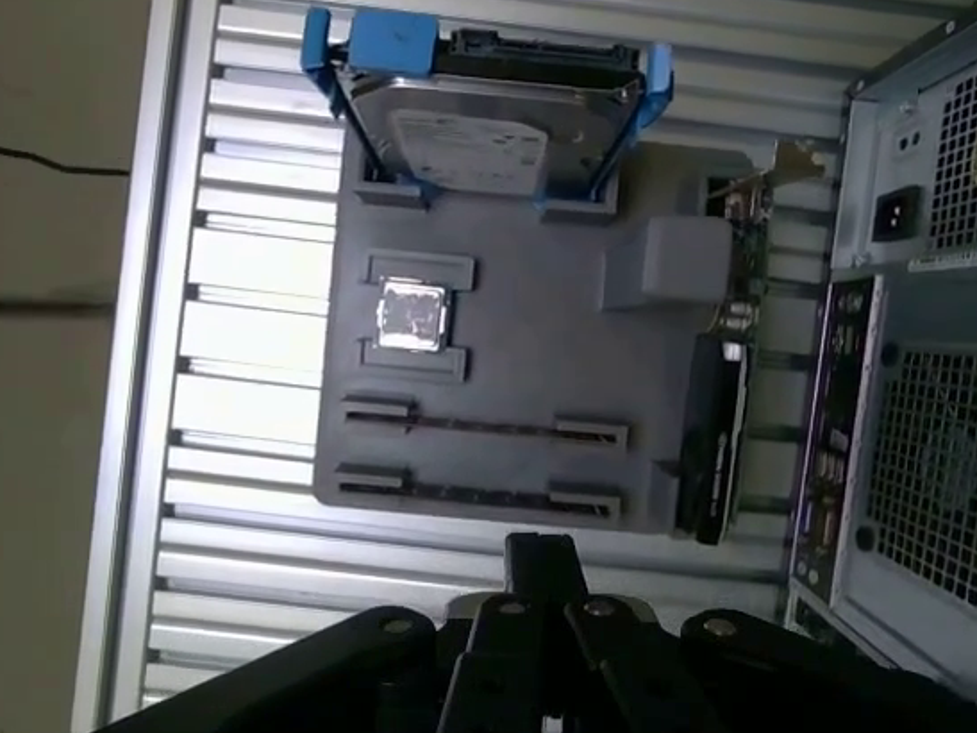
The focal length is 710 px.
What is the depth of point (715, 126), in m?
0.38
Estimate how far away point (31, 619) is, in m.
1.16
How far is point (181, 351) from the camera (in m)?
0.38
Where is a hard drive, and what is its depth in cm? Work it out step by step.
Location: (475, 111)
Endpoints: (326, 96), (636, 135)
Size in the image = √((636 - 326)² + (135 - 96)²) = 312 px
Real size ≈ 11.1 cm
Depth = focal length · real size / size in the image = 710 · 11.1 / 312 = 25.3 cm
